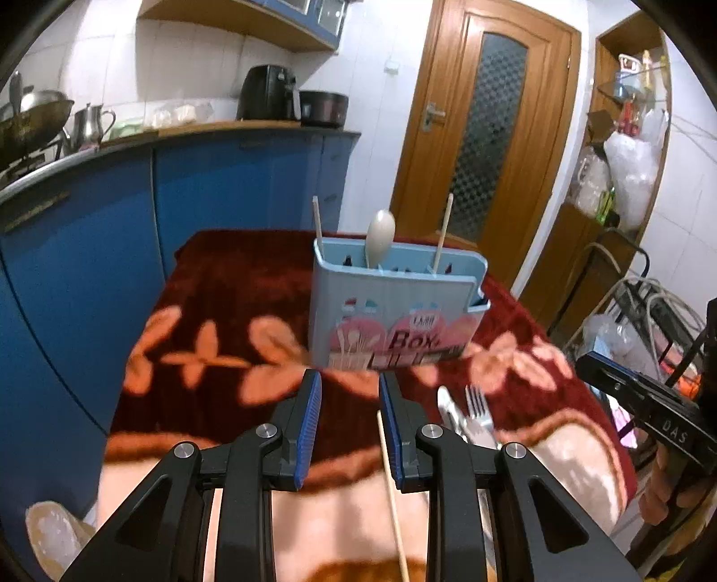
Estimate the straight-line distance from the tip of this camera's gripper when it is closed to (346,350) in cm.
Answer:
12.7

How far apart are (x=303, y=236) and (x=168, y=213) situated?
35.5 centimetres

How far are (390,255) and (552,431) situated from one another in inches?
10.72

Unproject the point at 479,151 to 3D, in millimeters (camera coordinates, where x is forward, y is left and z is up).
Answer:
(1189, -670, 820)

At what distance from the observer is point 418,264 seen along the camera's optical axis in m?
0.293

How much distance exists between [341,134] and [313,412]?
1.400m

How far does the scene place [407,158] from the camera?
1.337 metres

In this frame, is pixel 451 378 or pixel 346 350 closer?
pixel 346 350

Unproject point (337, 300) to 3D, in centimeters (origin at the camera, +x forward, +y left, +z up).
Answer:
(22.7, 1.3, 0.5)

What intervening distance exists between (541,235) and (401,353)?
1479 mm

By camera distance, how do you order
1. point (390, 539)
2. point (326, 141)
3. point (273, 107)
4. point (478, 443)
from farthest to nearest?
point (326, 141)
point (273, 107)
point (478, 443)
point (390, 539)

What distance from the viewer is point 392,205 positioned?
4.956 feet

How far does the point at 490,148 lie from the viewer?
1.155 metres

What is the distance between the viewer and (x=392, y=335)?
25.5cm

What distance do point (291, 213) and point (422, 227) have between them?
78.6 cm

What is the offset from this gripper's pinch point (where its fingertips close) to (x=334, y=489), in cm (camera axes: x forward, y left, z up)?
(4.2, 1.3, -10.0)

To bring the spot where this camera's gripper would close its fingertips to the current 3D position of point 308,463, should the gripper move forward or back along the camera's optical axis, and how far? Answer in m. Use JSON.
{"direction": "back", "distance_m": 0.049}

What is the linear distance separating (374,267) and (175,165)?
552 mm

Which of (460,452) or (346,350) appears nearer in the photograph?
(460,452)

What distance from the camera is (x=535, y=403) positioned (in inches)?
10.25

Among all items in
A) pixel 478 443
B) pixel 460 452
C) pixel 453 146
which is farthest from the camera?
pixel 453 146

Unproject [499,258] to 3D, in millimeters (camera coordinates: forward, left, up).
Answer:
(1449, -865, 281)

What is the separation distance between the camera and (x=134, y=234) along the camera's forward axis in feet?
1.469

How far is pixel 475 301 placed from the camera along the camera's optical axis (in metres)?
0.298

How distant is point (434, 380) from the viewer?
0.275 m

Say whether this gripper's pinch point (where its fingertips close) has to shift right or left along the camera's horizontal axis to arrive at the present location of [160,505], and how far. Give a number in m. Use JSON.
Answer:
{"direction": "left", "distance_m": 0.051}

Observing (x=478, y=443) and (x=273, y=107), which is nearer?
(x=478, y=443)
